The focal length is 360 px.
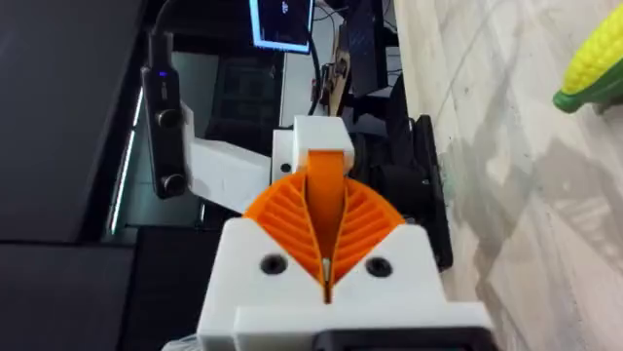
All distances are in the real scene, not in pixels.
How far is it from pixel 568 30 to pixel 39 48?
344.7 cm

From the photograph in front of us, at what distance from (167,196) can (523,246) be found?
30.6cm

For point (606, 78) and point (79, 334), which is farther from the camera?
point (79, 334)

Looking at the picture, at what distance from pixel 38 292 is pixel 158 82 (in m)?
2.222

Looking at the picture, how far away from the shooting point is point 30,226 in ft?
7.231

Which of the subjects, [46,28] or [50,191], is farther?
[46,28]

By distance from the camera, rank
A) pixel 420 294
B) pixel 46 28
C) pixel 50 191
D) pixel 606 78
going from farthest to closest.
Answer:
pixel 46 28 → pixel 50 191 → pixel 606 78 → pixel 420 294

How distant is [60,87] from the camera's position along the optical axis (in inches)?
102.79

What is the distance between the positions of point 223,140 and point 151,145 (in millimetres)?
62

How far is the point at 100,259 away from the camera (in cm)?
199.2

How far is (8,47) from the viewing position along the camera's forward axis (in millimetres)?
2664

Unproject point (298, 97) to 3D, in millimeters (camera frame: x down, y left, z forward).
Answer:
(-578, 139, 2845)

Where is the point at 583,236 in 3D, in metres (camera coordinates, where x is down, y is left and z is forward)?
(0.041, -0.167, 0.221)

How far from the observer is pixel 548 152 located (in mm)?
255

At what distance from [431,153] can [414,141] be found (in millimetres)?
53

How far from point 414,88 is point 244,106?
285.2 cm

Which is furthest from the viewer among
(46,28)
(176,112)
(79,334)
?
(46,28)

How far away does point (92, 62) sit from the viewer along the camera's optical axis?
2.736 meters

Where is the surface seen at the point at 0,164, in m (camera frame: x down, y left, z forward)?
(-0.040, 2.073, 2.338)

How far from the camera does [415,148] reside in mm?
481

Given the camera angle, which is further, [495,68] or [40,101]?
[40,101]

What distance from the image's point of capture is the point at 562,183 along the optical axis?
0.791ft

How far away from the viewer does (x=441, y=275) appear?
0.409 m
